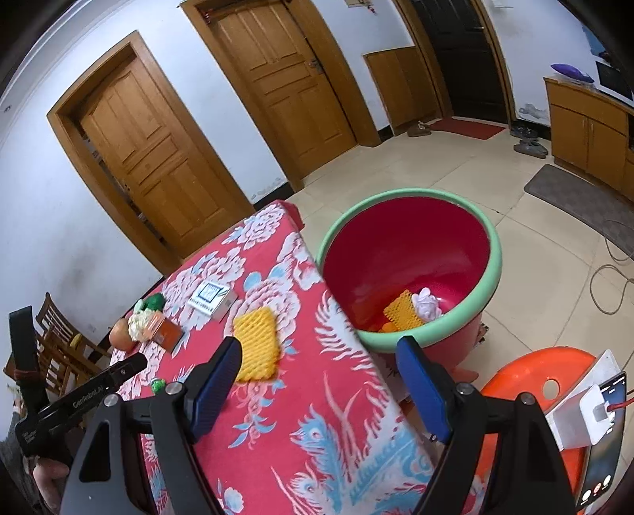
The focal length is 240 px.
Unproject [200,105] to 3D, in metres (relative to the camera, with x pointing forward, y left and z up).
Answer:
(1.284, 0.843, 1.217)

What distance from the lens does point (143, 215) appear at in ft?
5.888

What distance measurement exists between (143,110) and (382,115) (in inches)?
84.13

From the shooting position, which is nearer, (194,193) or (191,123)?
(191,123)

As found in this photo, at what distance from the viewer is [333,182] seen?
181.8 cm

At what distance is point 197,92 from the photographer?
1.215 meters

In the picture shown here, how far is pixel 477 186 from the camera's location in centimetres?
107.3

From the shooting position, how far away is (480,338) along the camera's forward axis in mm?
382

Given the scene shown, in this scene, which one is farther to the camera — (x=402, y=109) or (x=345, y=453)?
(x=402, y=109)

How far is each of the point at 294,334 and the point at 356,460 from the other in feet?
0.460

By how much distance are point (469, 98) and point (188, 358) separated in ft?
9.490

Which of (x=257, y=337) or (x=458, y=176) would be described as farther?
(x=458, y=176)

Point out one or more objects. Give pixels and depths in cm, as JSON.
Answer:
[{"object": "bin", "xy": [489, 285], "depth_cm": 18.6}, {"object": "white wad", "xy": [426, 303], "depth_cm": 41.6}]

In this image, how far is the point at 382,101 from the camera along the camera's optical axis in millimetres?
1800

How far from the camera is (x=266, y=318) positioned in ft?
0.835

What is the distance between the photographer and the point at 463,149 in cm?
139.5

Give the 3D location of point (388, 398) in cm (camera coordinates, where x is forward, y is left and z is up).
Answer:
(16.1, -5.3, -9.3)

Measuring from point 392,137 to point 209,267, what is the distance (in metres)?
2.279
